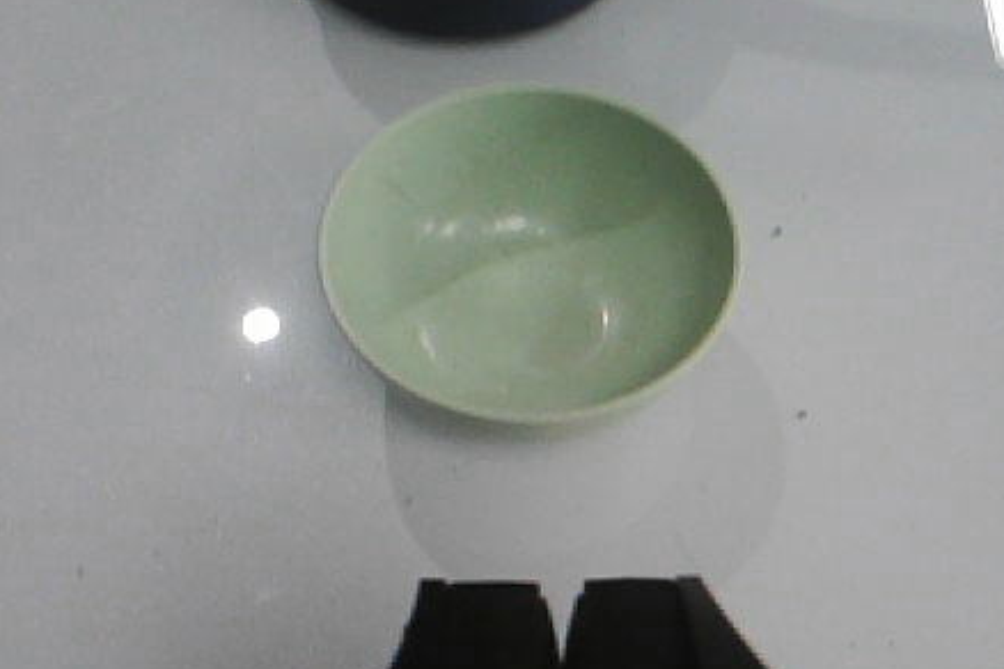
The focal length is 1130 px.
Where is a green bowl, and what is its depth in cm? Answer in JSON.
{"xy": [530, 241], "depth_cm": 43.8}
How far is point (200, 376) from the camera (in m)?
0.400
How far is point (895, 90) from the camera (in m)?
0.484
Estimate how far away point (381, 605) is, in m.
0.362
